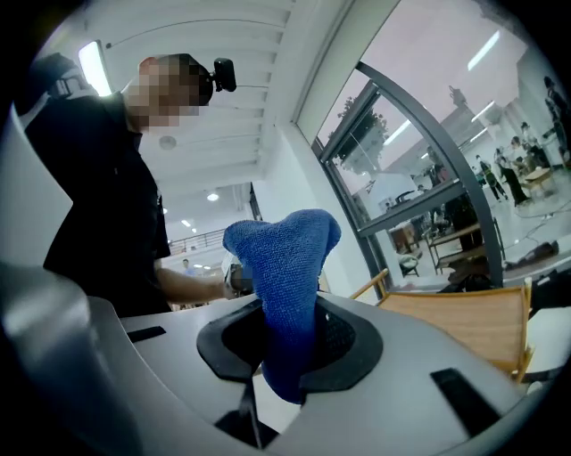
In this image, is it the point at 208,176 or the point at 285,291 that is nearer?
the point at 285,291

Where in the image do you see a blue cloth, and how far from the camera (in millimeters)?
[286, 268], 84 millimeters

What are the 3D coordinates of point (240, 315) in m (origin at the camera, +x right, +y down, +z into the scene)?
(-0.029, 0.049, 0.064)

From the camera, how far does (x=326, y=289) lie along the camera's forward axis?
1.318m

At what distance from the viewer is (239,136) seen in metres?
1.729

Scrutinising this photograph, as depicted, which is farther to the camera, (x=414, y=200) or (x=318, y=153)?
(x=318, y=153)

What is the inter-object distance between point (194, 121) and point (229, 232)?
205.5 cm

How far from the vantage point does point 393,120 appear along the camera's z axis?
642mm

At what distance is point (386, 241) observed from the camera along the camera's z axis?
1.262m

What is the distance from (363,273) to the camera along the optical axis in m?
1.059

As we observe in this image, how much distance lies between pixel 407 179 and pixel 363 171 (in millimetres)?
373

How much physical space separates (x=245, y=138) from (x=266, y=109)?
0.582 metres

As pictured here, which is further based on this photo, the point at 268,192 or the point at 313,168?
the point at 268,192

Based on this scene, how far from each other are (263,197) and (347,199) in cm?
208.7

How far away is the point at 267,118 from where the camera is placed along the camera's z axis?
4.950 ft

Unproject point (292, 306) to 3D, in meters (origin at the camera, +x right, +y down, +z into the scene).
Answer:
(0.000, 0.050, 0.077)

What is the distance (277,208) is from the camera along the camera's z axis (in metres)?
2.236

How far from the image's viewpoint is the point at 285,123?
1.452 meters
